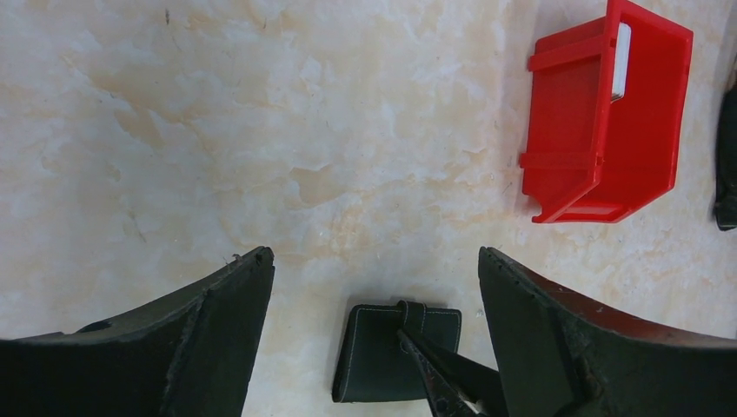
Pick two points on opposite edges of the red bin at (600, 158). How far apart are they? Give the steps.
Physical size ≈ 13.0 cm
Edge pixels: (531, 106), (680, 120)
Apparent size = √((680 - 531)² + (120 - 106)²) = 150 px
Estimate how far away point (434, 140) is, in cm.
31.0
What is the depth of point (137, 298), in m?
0.225
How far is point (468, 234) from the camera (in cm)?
33.8
